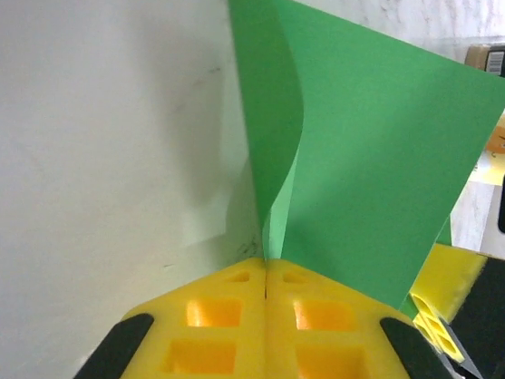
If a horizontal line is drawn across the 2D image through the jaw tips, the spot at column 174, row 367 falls below it.
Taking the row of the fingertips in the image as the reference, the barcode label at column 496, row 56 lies above it.
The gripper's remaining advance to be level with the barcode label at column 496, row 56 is 230 mm.
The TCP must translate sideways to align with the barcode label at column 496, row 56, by 186 mm to the right.
